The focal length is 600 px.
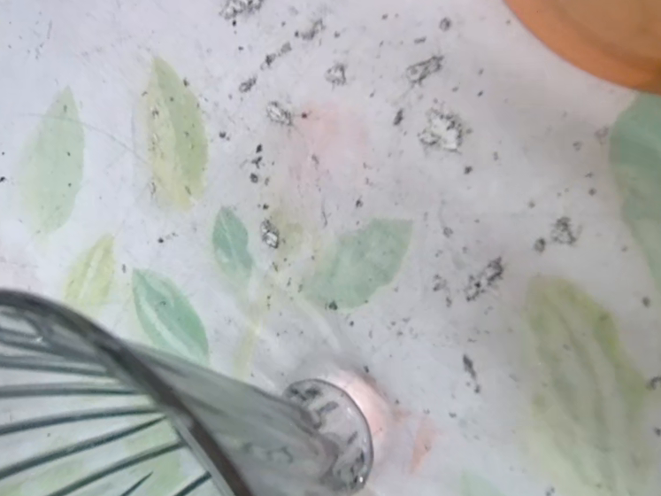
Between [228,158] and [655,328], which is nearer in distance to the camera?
[655,328]

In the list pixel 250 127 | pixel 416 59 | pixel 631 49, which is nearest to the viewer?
pixel 631 49

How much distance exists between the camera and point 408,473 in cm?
16.0

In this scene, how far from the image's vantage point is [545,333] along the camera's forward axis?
144 mm

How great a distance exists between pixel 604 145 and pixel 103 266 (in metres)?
0.156

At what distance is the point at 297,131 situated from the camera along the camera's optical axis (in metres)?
0.170

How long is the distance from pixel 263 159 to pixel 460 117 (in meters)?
0.058

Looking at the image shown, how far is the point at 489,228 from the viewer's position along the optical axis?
0.149 metres

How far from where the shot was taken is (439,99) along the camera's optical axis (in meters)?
0.153

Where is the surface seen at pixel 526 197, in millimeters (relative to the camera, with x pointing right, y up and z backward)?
(48, 11, -145)

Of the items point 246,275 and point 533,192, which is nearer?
point 533,192

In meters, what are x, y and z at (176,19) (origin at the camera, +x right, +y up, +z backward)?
(-0.047, 0.065, -0.185)

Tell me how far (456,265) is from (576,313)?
0.100ft

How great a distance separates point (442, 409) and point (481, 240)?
43mm

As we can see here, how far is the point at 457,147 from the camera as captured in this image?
152 millimetres

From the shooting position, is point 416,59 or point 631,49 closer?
point 631,49

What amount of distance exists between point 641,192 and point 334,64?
8.3 centimetres

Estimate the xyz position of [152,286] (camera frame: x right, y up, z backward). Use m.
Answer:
(-0.058, -0.012, -0.192)

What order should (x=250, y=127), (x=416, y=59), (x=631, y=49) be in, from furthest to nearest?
(x=250, y=127)
(x=416, y=59)
(x=631, y=49)

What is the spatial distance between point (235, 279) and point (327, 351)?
0.035 metres

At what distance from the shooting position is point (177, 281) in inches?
7.42

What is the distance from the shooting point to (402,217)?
158 millimetres

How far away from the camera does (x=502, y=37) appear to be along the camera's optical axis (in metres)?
0.146
